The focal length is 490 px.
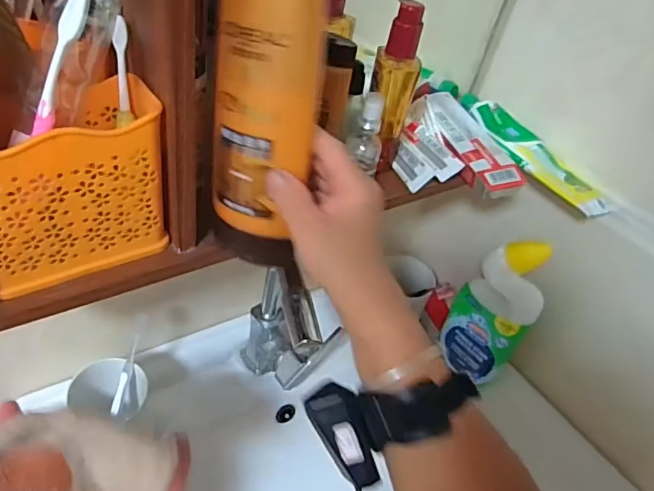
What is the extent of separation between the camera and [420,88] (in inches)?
23.61

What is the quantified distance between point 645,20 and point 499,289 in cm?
28.4

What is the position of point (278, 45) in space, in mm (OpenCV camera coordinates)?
(-29, -116, 286)

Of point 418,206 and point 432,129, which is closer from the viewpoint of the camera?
point 432,129

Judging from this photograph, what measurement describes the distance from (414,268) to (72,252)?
0.475m

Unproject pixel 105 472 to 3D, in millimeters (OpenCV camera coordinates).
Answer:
(-139, 143, 296)

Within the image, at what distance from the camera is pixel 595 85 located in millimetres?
518

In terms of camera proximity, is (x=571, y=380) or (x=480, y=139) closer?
(x=480, y=139)

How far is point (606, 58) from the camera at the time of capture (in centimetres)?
50.4

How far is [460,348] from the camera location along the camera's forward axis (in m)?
0.649

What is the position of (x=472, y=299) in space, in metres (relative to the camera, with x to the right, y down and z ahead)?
(0.170, 0.064, 0.616)

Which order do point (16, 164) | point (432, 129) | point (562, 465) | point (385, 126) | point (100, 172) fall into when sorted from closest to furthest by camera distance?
1. point (16, 164)
2. point (100, 172)
3. point (385, 126)
4. point (432, 129)
5. point (562, 465)

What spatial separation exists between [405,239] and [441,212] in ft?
0.279

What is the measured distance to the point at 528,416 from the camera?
70.0 centimetres

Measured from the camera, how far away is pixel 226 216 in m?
0.369

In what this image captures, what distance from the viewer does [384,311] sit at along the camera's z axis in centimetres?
33.3

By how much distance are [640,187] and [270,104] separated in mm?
376

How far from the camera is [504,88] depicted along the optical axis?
23.41 inches

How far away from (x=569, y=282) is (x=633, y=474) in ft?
0.740

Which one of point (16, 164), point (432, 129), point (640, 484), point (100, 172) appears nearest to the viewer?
point (16, 164)

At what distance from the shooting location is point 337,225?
12.70 inches

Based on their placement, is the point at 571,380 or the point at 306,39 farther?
the point at 571,380

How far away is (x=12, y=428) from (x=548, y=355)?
60.7cm
